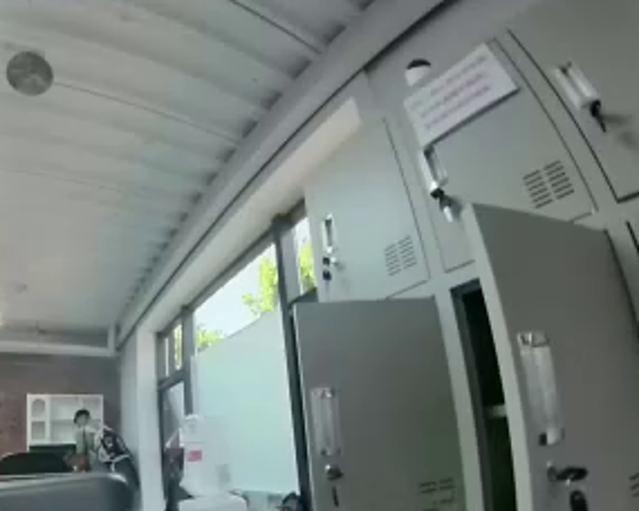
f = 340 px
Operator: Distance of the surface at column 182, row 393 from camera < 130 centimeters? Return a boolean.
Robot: False
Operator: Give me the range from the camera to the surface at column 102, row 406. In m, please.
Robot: Approximately 3.526 meters.
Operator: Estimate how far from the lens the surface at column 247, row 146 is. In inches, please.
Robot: That's 83.1 inches.
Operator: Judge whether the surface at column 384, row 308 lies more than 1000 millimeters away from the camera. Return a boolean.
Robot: False
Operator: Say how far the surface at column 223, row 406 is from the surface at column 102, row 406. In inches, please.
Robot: approx 92.2 inches
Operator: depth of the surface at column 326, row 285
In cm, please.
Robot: About 81.9 centimeters.
